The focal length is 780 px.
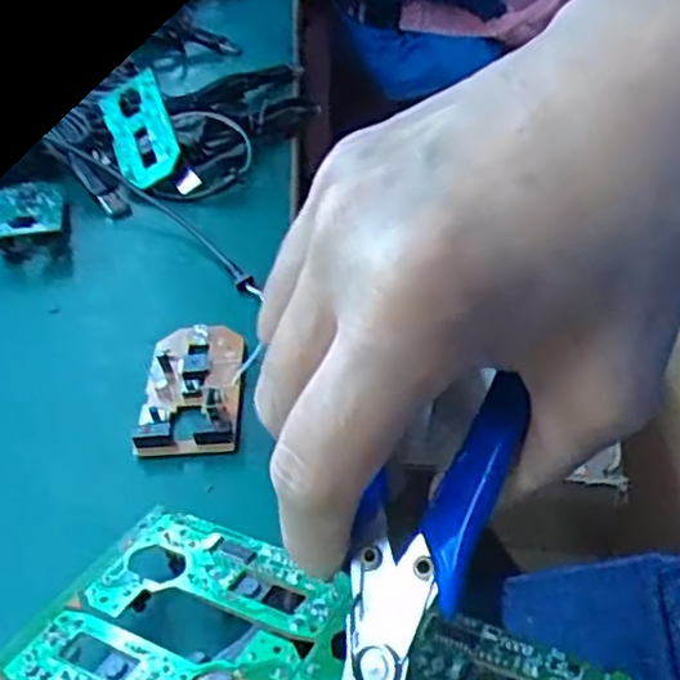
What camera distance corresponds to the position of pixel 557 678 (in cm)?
18.2

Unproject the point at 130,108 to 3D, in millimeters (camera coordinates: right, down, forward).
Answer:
(-119, -132, 449)

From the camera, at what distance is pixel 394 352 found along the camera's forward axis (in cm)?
14.2

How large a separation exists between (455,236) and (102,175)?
0.32 meters

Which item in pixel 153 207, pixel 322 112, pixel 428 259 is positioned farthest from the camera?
pixel 322 112

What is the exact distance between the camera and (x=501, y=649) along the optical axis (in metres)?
0.19

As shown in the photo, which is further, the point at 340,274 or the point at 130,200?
the point at 130,200

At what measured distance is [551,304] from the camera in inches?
5.79

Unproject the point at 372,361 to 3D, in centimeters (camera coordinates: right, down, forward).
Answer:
(0.6, 0.4, 14.3)

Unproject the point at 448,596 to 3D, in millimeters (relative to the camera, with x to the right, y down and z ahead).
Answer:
(24, 57, 172)

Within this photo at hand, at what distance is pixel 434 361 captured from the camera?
5.69 inches

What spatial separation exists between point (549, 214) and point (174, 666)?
0.14 metres

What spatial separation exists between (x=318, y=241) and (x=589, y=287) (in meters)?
0.05

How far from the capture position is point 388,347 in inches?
5.59

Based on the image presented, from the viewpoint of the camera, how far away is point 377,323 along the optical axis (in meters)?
0.14

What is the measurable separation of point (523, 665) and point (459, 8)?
844 millimetres

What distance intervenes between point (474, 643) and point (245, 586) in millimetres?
65

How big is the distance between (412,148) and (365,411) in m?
0.06

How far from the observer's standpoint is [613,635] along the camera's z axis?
1.251 feet

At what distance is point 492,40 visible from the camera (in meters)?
0.90

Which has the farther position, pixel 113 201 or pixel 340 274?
pixel 113 201

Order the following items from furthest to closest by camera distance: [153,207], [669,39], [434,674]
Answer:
[153,207] → [434,674] → [669,39]

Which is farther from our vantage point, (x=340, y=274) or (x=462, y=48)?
(x=462, y=48)
